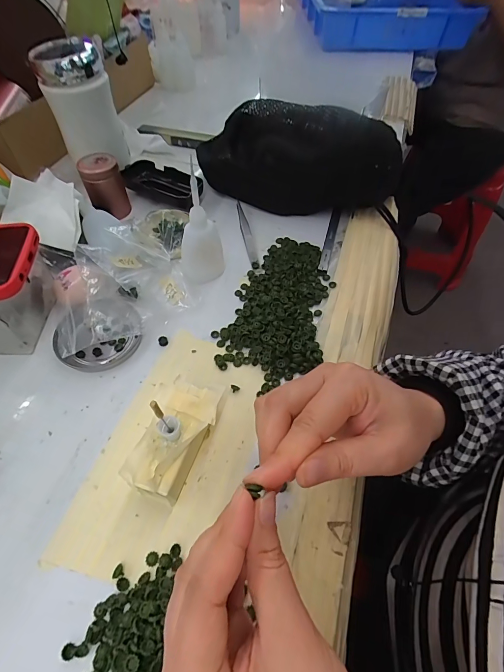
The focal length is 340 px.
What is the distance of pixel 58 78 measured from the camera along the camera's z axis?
37.8cm

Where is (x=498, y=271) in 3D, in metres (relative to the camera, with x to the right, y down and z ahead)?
(1.015, -0.265, 1.398)

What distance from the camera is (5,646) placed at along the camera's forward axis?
8.07 inches

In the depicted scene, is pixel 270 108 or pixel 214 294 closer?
pixel 214 294

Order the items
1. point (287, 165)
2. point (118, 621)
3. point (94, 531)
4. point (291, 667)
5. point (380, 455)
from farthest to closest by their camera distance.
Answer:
point (287, 165) → point (94, 531) → point (118, 621) → point (380, 455) → point (291, 667)

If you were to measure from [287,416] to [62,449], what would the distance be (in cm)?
19.3

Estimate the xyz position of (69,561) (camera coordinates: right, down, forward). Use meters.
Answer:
(-0.122, 0.151, 0.228)

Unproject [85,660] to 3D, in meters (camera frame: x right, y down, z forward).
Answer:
(-0.098, 0.191, 0.200)

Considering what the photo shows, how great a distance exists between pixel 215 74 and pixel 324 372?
2.945ft

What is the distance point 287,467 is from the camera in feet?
0.554

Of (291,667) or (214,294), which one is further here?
(214,294)

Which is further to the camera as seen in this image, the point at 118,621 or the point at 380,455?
the point at 118,621

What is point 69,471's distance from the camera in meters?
0.260

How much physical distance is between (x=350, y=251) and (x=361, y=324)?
0.353 ft

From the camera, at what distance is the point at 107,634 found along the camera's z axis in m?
0.204

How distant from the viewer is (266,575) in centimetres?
15.0

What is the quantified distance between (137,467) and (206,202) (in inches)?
14.14

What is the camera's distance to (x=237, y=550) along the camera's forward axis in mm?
144

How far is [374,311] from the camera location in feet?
1.137

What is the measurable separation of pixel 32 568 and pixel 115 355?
0.165 m

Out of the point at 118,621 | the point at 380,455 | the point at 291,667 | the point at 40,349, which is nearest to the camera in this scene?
the point at 291,667

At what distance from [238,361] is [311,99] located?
116.1 cm

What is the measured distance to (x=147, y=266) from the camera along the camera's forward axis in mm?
359
